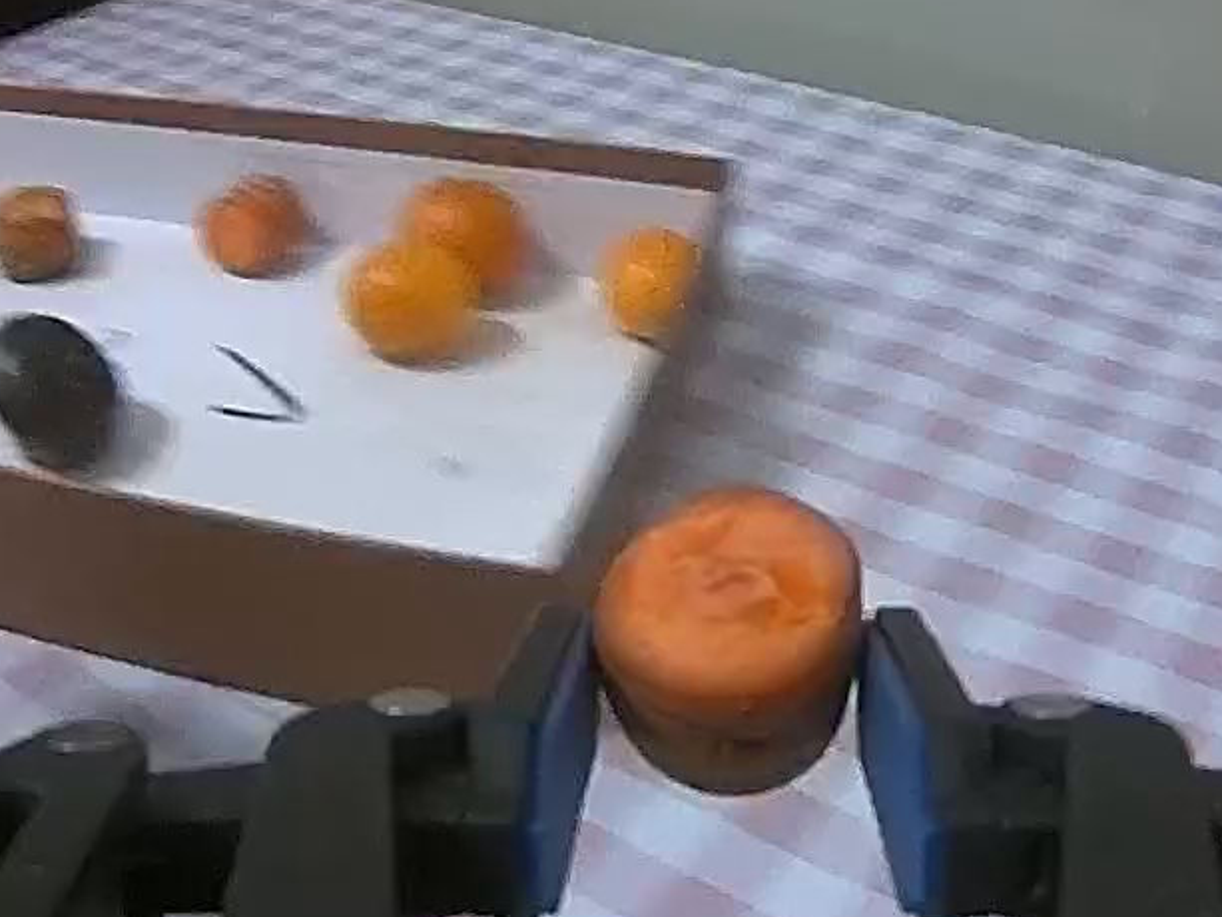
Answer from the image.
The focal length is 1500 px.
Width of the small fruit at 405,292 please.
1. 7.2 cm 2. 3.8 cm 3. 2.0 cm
2. 3.8 cm
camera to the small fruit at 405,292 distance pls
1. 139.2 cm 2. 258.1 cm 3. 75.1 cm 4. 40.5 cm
4. 40.5 cm
